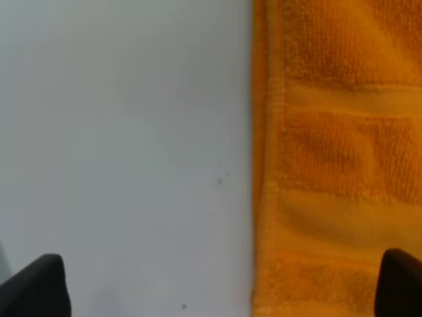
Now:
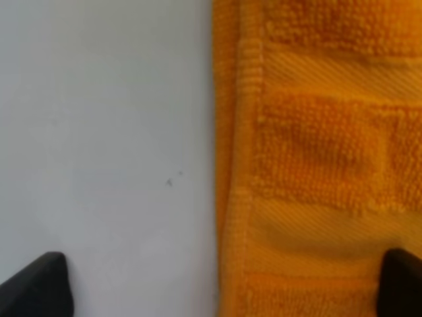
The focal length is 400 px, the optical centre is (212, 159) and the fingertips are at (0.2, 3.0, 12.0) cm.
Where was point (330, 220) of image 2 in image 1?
[335, 204]
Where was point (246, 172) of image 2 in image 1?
[274, 168]
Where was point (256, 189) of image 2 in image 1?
[281, 181]
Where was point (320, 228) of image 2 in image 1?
[328, 211]
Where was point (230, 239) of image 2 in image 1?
[263, 221]
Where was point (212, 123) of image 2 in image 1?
[250, 136]
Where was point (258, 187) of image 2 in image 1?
[282, 180]
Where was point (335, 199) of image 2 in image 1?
[338, 187]
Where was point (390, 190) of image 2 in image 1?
[381, 184]
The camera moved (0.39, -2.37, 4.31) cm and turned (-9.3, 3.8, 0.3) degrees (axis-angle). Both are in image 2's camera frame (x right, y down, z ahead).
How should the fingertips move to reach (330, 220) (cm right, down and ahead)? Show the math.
Match in image 1: (335, 204)
Lens distortion: small
With the camera's turn undone = (335, 204) rotated by (9.3, -3.8, -0.3) degrees = (306, 138)
Parallax in y = 138 - 220 = -82 px
Pixels from centre = 138 - 159 = -21 px
Depth = (focal length × move down - pixels from centre × move ahead) / parallax = (400 × (-2.37) - (-21) × 4.31) / (-82) = (-948 - (-90.51)) / (-82) = -857.49 / (-82) = 10.5 cm
Right of the camera = (x - centre x) × depth / focal length = (330 - 212) × 10.5 / 400 = 3.1 cm
Down from the camera = (y - centre y) × depth / focal length = (220 - 159) × 10.5 / 400 = 1.6 cm
From the fingertips = (right, down, depth) - fingertips = (3.1, 1.6, 10.5) - (0.2, 3.0, 12.0) = (2.9, -1.4, -1.5) cm
If I closed now, would that point be between the fingertips? no
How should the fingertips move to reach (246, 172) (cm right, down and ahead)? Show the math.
Match in image 1: (274, 168)
Lens distortion: small
With the camera's turn undone = (274, 168) rotated by (9.3, -3.8, -0.3) degrees = (247, 103)
Parallax in y = 103 - 172 = -69 px
Pixels from centre = 103 - 159 = -56 px
Depth = (focal length × move down - pixels from centre × move ahead) / parallax = (400 × (-2.37) - (-56) × 4.31) / (-69) = (-948 - (-241.36)) / (-69) = -706.64 / (-69) = 10.2 cm
Right of the camera = (x - centre x) × depth / focal length = (246 - 212) × 10.2 / 400 = 0.9 cm
Down from the camera = (y - centre y) × depth / focal length = (172 - 159) × 10.2 / 400 = 0.3 cm
From the fingertips = (right, down, depth) - fingertips = (0.9, 0.3, 10.2) - (0.2, 3.0, 12.0) = (0.7, -2.7, -1.8) cm
If I closed now, would that point be between the fingertips? no
